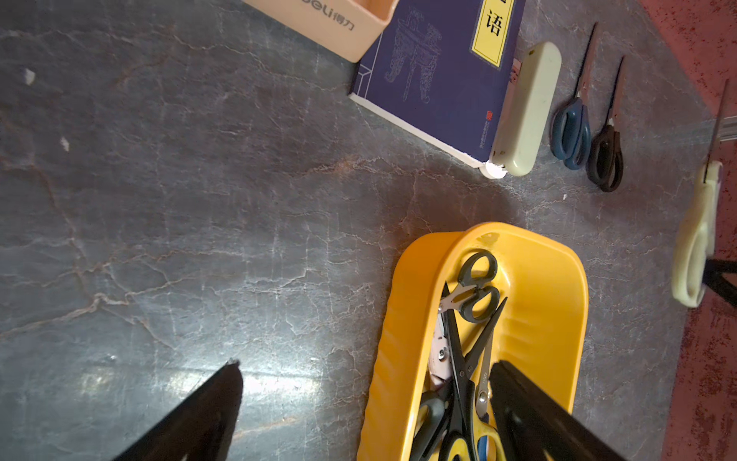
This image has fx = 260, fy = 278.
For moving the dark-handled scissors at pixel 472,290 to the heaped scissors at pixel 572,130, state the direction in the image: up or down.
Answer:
up
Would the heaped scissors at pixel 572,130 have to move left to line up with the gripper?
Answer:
yes
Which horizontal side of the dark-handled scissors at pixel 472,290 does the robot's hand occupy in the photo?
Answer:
left
